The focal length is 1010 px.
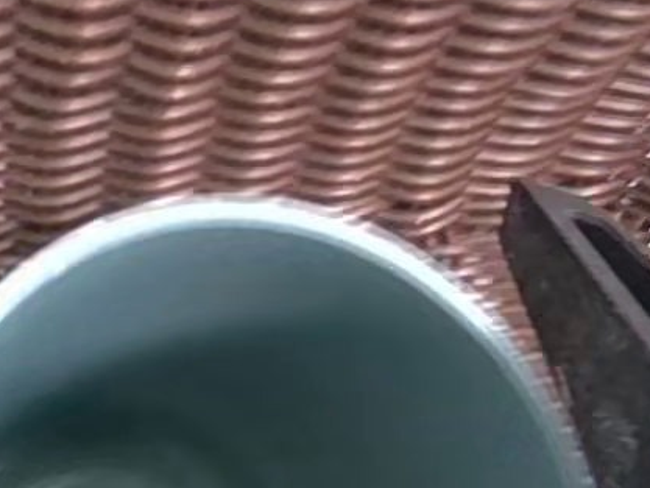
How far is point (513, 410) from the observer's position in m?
0.12

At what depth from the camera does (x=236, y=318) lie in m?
0.14

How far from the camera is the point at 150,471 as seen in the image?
19.2 cm

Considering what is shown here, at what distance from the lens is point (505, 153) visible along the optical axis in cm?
24.3

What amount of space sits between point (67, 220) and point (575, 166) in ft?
0.40

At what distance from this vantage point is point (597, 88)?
22.8 centimetres

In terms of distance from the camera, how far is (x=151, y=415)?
0.575ft

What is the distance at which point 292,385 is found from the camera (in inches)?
5.81

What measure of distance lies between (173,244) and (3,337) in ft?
0.07

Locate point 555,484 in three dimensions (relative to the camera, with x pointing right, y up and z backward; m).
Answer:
(0.023, -0.025, -0.115)

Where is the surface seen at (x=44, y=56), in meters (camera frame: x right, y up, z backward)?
(-0.048, 0.032, -0.168)

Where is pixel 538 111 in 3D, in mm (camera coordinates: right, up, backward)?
(43, 28, -230)

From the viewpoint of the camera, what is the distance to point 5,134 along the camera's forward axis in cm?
18.4

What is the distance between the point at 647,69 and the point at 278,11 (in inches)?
3.55

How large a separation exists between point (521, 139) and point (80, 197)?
0.10 metres

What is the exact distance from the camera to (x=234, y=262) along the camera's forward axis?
4.78 inches
